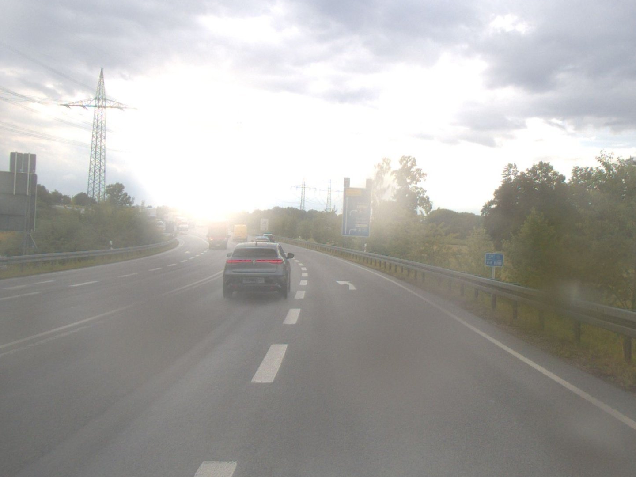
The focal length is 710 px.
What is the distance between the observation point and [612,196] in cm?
2408

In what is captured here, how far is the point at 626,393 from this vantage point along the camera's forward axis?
7.29m

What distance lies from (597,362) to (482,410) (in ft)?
12.2

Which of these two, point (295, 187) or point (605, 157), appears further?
point (295, 187)

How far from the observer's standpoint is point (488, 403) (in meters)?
6.87

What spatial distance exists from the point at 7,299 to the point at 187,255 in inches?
209

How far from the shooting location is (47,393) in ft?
24.5

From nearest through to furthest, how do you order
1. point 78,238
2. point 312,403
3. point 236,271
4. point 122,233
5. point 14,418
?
point 14,418 < point 312,403 < point 236,271 < point 78,238 < point 122,233

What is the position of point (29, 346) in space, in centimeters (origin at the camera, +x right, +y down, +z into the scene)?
(-430, 154, 1081)

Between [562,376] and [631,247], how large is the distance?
18.8 meters

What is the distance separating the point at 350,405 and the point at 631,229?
21650mm

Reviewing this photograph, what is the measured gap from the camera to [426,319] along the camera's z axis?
14.4 m

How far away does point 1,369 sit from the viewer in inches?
354

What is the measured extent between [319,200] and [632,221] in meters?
47.8

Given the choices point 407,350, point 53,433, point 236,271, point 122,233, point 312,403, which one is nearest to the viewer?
point 53,433

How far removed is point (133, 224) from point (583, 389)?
7706 cm

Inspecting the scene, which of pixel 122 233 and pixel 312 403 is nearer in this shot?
pixel 312 403

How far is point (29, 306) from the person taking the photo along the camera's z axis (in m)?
17.4

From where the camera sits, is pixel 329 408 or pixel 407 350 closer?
pixel 329 408

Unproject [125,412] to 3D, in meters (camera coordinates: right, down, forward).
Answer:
(-1.75, 1.51, 6.55)

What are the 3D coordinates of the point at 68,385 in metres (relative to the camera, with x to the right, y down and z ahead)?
(-2.71, 1.53, 7.86)

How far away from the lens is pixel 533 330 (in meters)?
12.8

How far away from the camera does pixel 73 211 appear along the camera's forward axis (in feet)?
226
